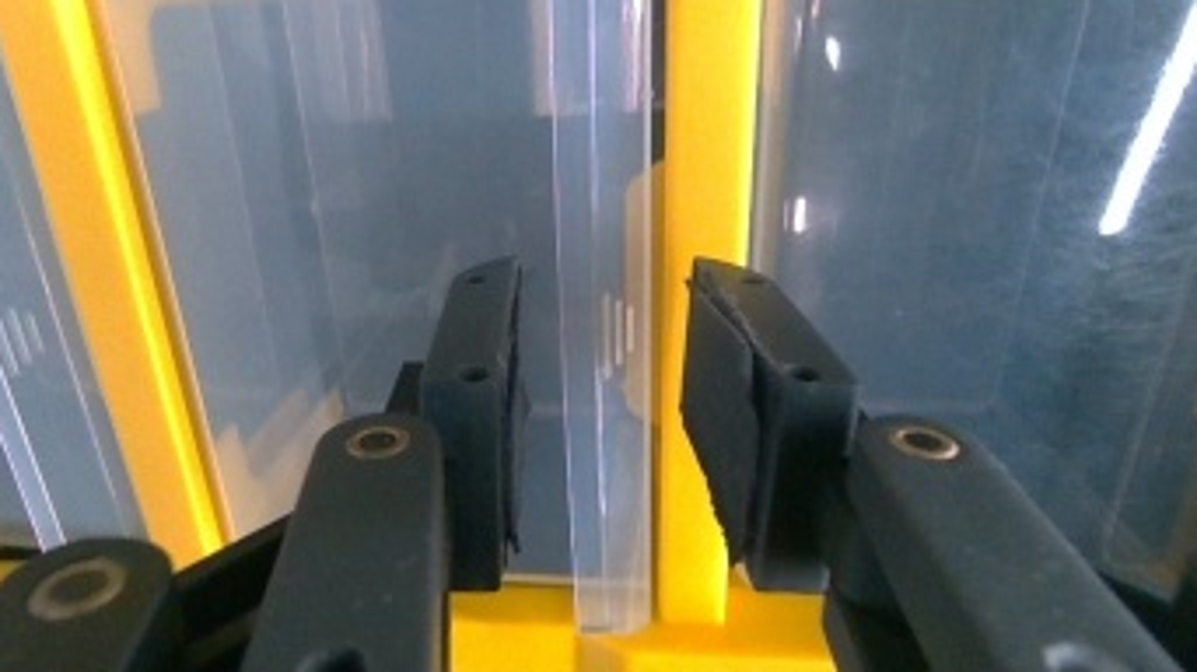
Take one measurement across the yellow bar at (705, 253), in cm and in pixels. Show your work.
Actual span ≈ 1.1 cm
Endpoints: (663, 252), (744, 254)
Apparent span = √((744 - 663)² + (254 - 252)²) = 81 px
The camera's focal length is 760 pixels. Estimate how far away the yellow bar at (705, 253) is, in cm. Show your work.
Depth = focal length × actual span / apparent span = 760 × 1.1 / 81 = 10.3 cm
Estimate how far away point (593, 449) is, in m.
0.12
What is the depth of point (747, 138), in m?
0.10
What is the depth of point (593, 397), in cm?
11.2
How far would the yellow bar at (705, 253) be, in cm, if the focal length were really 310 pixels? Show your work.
Depth = focal length × actual span / apparent span = 310 × 1.1 / 81 = 4.2 cm
